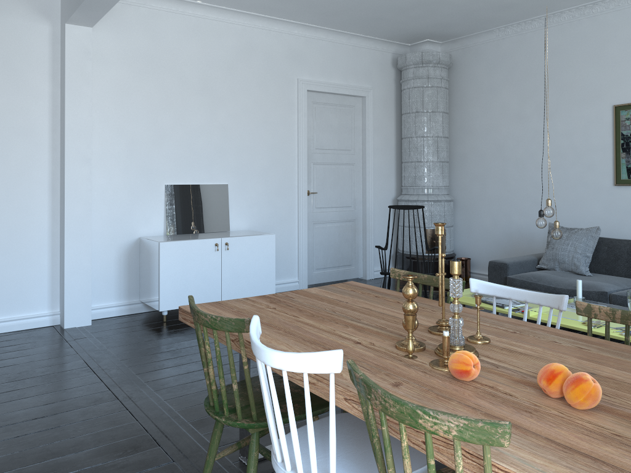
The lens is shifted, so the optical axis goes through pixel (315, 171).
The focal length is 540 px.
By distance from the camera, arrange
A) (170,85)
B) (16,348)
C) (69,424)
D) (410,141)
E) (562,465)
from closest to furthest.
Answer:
1. (562,465)
2. (69,424)
3. (16,348)
4. (170,85)
5. (410,141)

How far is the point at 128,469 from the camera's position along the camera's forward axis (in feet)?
7.90

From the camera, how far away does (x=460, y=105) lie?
23.2 feet

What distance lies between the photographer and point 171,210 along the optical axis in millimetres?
5432

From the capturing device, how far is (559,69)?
597 centimetres

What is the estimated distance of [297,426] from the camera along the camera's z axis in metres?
2.82

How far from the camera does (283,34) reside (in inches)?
247

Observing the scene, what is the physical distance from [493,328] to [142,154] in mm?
4081

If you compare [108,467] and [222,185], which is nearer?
[108,467]

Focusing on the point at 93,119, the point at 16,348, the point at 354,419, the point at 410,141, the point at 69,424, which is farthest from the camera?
the point at 410,141

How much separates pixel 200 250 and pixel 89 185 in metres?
1.14

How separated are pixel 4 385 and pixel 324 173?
13.4ft

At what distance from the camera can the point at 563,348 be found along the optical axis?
1.83 metres

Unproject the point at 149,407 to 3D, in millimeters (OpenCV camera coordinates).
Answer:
(-935, 1327, 3055)

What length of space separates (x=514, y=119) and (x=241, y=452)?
5144 millimetres

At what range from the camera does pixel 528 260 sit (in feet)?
17.7

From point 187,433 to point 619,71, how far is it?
516cm

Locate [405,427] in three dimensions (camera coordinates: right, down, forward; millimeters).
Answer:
(195, 551, 1171)

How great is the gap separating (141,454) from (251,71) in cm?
425

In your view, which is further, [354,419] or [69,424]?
[69,424]

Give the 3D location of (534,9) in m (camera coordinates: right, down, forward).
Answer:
(2.35, -1.74, 5.81)

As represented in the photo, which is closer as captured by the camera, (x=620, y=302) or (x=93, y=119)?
(x=620, y=302)

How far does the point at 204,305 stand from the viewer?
8.09 feet
